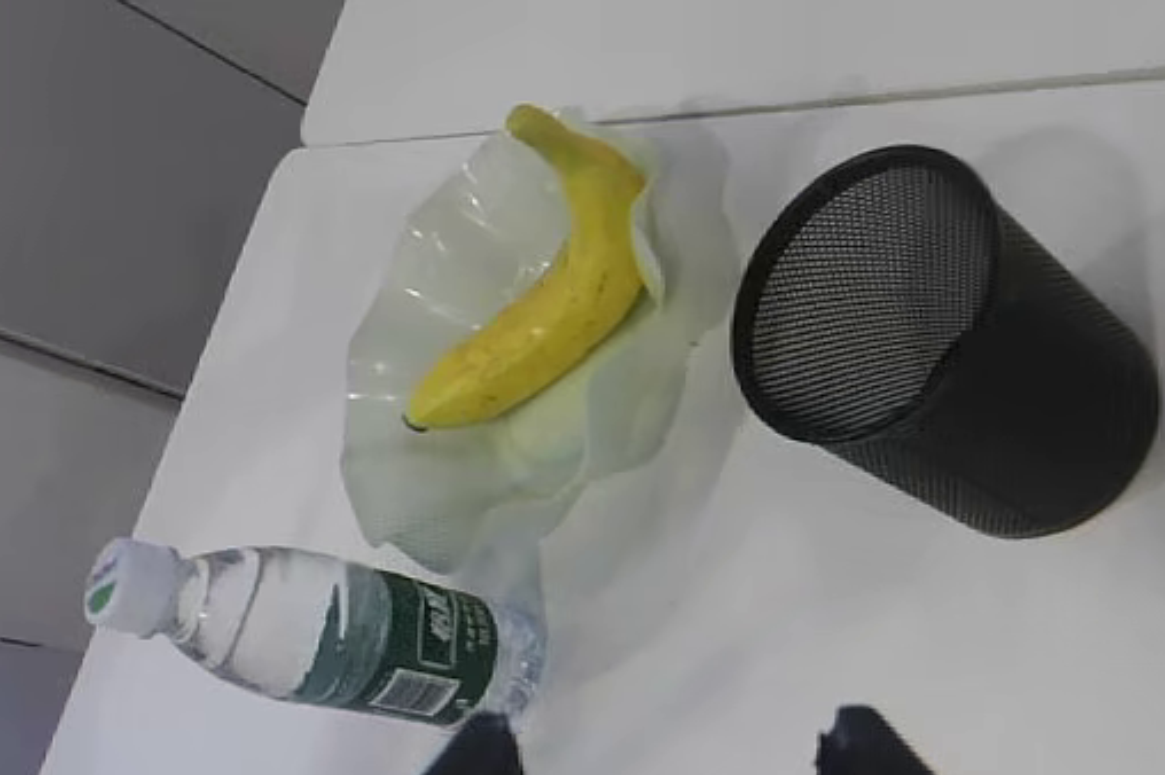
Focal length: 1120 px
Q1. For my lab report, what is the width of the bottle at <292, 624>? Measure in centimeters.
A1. 5.5 cm

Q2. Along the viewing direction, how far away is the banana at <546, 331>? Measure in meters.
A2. 0.514 m

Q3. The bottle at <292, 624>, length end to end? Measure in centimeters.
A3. 18.0 cm

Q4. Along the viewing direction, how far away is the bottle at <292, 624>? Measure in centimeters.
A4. 42.0 cm

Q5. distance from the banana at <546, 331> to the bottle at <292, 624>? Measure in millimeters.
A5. 177 mm

